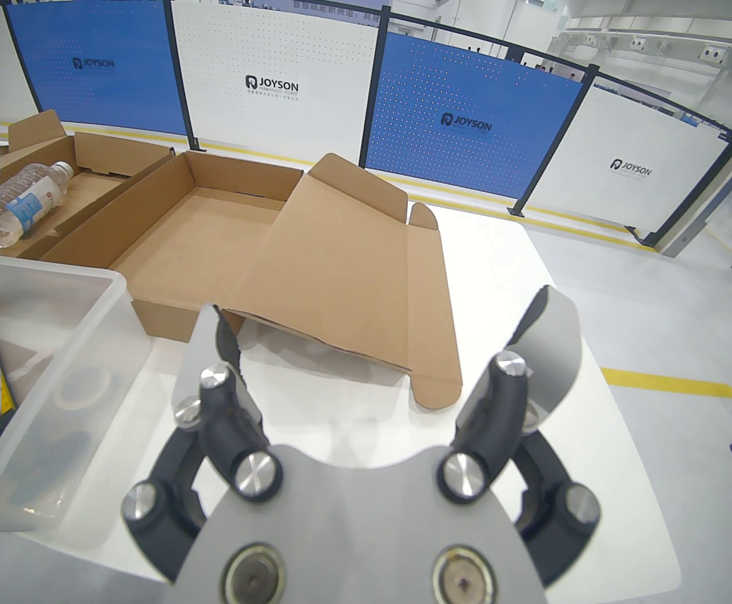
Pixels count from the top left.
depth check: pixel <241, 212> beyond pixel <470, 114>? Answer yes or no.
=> No
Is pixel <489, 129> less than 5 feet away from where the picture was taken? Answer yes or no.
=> No
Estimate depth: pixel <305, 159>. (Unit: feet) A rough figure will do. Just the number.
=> 8
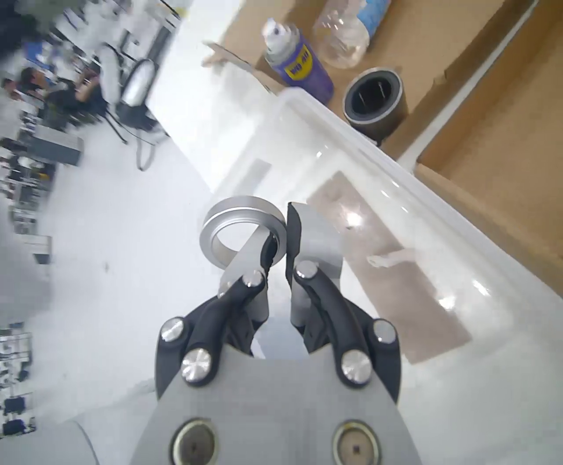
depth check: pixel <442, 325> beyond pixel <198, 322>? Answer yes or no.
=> Yes
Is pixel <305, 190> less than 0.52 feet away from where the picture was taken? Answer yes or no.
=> No
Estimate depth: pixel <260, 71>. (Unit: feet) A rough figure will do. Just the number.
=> 1
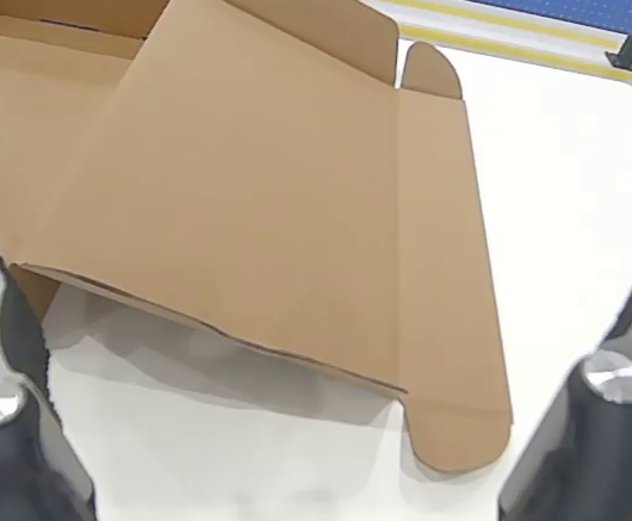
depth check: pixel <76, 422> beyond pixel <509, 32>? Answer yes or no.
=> No
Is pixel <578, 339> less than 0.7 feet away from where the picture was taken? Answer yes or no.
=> No
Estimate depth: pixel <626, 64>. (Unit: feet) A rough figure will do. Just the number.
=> 8
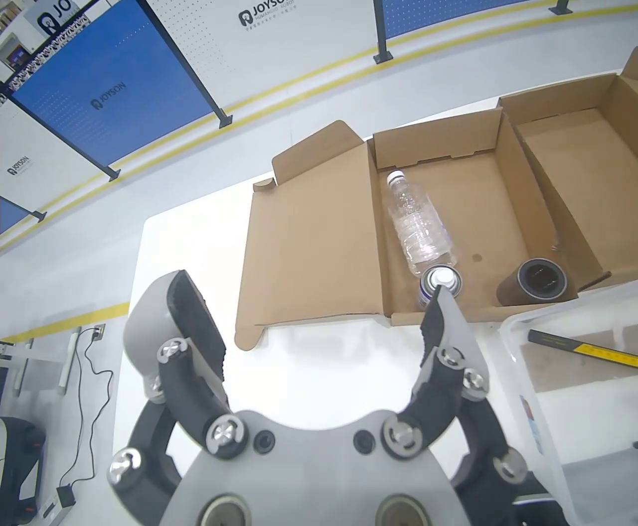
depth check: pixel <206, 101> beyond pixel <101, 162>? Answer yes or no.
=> No
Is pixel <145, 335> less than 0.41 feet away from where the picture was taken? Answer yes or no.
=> Yes
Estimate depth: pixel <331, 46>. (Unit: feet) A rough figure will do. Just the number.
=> 6
